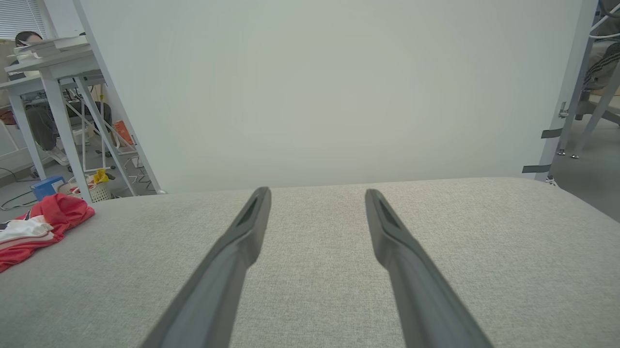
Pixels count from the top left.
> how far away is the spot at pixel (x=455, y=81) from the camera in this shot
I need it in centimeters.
53.9 centimeters.
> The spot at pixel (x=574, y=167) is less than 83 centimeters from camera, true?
No.
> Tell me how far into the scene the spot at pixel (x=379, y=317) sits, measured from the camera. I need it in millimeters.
223 millimeters.
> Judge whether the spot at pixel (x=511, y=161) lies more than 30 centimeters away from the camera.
Yes.
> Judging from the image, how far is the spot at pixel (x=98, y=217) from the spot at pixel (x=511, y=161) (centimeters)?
97.4 centimeters.
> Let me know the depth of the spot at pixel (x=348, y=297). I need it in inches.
9.6 inches.
